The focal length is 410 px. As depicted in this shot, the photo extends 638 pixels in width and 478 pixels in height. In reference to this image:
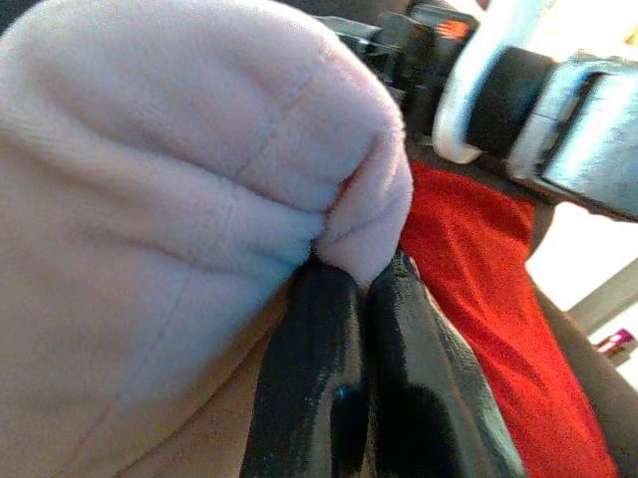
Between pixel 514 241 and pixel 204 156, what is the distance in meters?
0.885

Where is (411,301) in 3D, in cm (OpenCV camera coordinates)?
(1.5, 1.1, 6.8)

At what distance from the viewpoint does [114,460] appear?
85 millimetres

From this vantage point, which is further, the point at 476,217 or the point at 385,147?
the point at 476,217

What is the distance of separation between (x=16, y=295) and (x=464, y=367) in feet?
0.238

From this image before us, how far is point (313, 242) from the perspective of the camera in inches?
3.13

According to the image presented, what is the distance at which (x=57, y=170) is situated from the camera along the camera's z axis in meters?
0.062

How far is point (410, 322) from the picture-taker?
65 millimetres

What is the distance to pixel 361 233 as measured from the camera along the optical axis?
0.076 m

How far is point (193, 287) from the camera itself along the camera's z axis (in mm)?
68

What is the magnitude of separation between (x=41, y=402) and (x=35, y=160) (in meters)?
0.043

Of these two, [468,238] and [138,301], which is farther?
[468,238]

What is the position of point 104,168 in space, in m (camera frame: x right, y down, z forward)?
(-0.033, -0.010, 0.061)

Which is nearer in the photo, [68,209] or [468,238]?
[68,209]

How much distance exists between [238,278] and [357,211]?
2.4cm

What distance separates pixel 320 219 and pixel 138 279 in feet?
0.109

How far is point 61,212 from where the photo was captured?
0.208 ft

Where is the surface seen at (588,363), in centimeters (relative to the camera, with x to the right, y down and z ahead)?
(54.3, 26.0, 82.6)

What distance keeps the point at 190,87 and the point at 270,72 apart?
0.039ft

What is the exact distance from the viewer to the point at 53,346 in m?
0.068

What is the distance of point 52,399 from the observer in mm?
72
